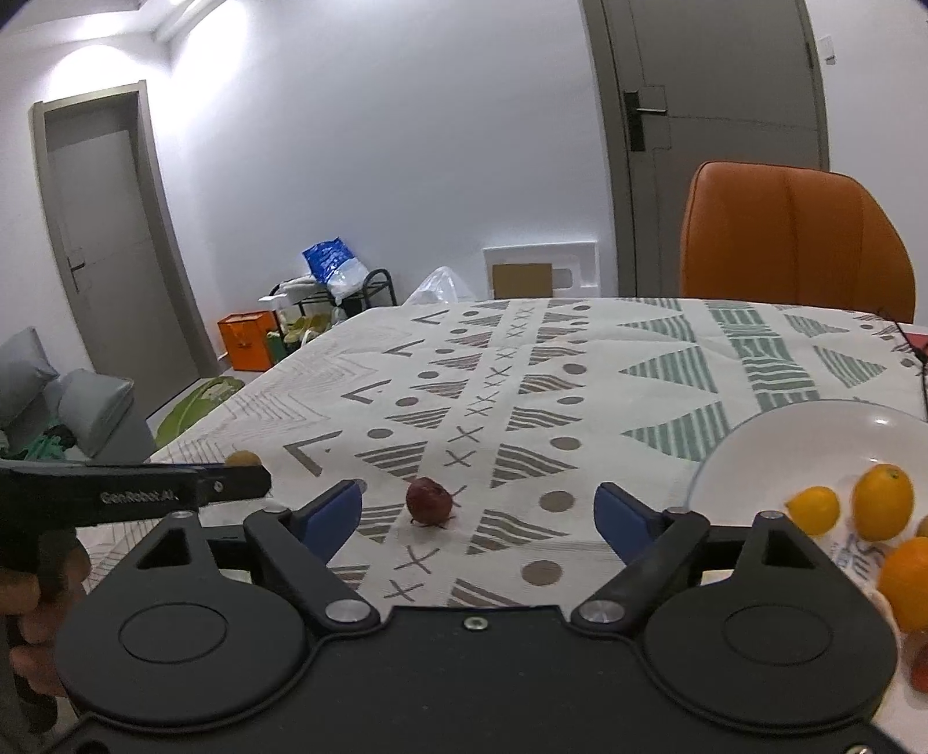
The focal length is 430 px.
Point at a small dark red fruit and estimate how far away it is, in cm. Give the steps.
Location: (428, 500)
Edges: (405, 502), (454, 502)
Apparent size = 454 - 405 = 49 px
Actual size ≈ 2.5 cm
Distance = focal length × actual size / apparent size = 430 × 2.5 / 49 = 21.9 cm
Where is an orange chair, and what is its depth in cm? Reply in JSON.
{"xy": [795, 238], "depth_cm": 55.0}
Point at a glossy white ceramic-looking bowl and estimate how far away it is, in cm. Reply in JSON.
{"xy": [754, 441], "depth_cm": 18.1}
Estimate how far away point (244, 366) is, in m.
2.335
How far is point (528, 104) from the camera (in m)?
1.347
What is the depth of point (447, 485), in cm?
24.7
